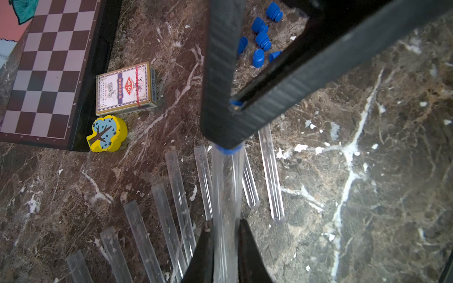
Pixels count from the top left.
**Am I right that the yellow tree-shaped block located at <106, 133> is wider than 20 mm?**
yep

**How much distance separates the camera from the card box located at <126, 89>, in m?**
0.227 m

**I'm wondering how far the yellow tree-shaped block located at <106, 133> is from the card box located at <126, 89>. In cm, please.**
6.6 cm

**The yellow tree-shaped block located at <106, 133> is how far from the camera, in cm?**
22.6 cm

